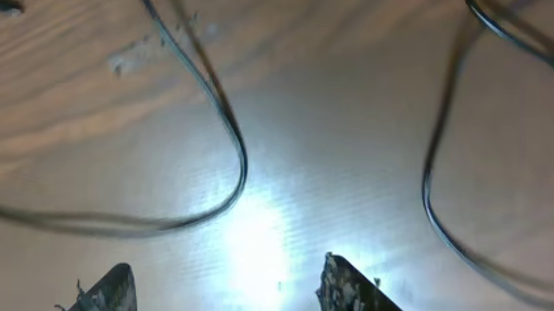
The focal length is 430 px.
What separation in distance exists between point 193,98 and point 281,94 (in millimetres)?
61

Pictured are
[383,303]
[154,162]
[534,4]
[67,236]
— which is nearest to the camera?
[383,303]

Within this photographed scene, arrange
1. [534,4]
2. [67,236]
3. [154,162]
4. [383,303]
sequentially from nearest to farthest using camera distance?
[383,303]
[534,4]
[154,162]
[67,236]

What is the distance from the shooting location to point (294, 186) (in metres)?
0.313

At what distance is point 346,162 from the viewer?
0.304 meters

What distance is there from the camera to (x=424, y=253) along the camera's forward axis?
12.82 inches

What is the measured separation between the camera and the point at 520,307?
13.25 inches

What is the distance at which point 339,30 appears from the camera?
0.894 feet

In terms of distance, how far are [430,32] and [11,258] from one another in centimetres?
38.0

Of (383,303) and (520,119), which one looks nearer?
(383,303)

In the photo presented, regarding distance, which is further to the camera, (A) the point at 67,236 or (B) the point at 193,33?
(A) the point at 67,236

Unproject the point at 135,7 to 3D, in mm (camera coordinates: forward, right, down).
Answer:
(273, -94, -99)

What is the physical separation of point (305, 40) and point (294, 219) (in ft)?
0.425

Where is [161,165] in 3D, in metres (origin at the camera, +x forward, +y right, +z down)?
(0.314, -0.087, 0.007)

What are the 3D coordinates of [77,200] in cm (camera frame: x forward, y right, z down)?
(33.0, -16.2, 3.7)

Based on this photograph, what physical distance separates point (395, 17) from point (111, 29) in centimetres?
18.3

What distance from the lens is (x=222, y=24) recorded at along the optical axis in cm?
27.4

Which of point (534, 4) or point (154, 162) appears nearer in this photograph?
point (534, 4)

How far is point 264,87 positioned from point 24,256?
0.865ft

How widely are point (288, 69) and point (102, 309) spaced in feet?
0.758

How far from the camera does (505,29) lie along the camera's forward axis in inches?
10.52

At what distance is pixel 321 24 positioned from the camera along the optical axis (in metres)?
0.271

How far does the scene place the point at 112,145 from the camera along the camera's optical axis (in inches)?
12.23
